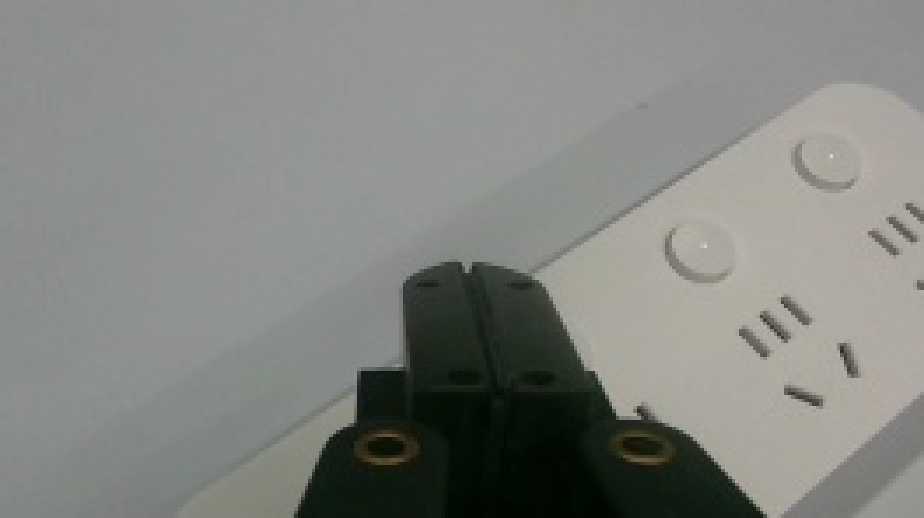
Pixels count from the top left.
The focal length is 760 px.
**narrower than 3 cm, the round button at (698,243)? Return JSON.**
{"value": true}

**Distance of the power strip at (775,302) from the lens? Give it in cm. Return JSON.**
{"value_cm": 16}

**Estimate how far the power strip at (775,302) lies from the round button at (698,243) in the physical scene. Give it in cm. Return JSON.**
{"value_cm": 2}

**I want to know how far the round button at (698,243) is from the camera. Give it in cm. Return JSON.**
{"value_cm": 16}

